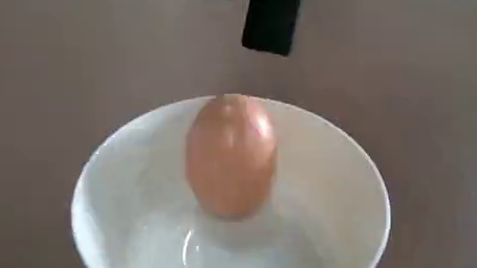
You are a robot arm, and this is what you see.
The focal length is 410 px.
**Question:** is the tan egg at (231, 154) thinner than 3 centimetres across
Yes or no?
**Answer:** no

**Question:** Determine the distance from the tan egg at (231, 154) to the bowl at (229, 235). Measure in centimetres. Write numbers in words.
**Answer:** four centimetres

